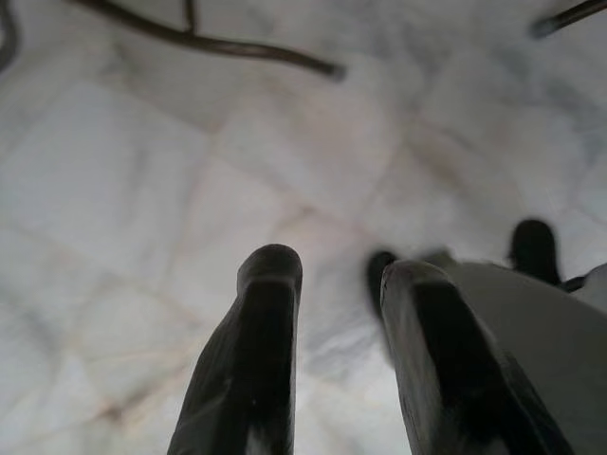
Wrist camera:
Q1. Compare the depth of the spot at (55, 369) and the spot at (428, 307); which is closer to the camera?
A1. the spot at (428, 307)

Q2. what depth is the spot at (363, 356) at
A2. 63.3 cm

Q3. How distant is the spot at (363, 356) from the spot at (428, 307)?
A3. 59.8 cm

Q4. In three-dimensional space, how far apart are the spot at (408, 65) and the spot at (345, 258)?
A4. 34.0 cm

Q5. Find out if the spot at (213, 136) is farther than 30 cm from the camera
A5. yes

